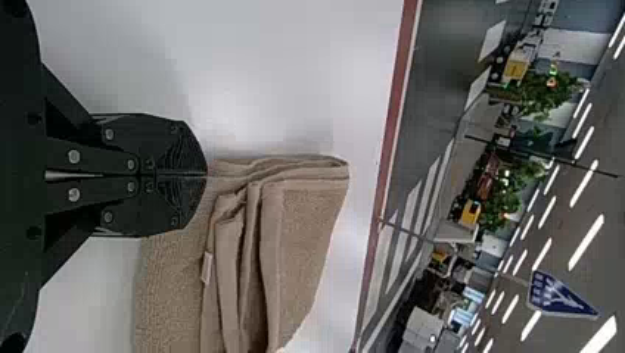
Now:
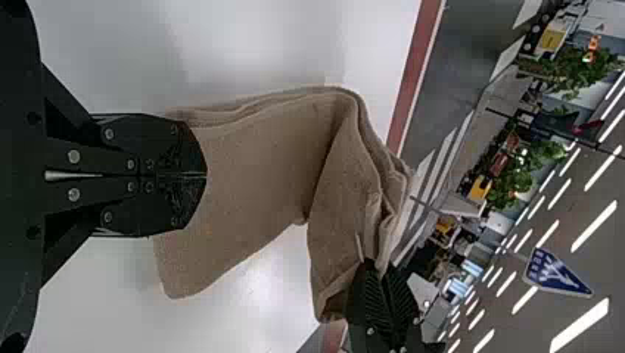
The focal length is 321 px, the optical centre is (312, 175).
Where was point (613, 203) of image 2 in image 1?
[600, 217]
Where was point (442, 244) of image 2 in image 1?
[441, 274]
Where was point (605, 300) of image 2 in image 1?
[611, 319]
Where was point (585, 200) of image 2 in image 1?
[573, 216]
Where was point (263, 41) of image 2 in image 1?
[243, 124]
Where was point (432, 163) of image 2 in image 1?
[421, 193]
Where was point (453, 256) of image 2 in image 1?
[453, 285]
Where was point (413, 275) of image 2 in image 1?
[415, 309]
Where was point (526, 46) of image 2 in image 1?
[494, 75]
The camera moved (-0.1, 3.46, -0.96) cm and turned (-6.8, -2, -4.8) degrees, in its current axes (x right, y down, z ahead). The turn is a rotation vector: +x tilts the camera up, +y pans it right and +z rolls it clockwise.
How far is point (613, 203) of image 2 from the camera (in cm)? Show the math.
Match in image 1: (600, 217)
Lens distortion: small
Without the rotation = (600, 217) rotated by (6.8, 2, 4.8) degrees = (614, 204)
Parallax in x = 614 − 613 = 1 px, too small to triangulate
Depth by eye ≈ 535.1 cm
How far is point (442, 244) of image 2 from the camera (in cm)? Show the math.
Match in image 1: (441, 274)
Lens distortion: small
Without the rotation = (441, 274) rotated by (6.8, 2, 4.8) degrees = (443, 245)
Parallax in x = 443 − 442 = 1 px, too small to triangulate
Depth by eye ≈ 883.6 cm
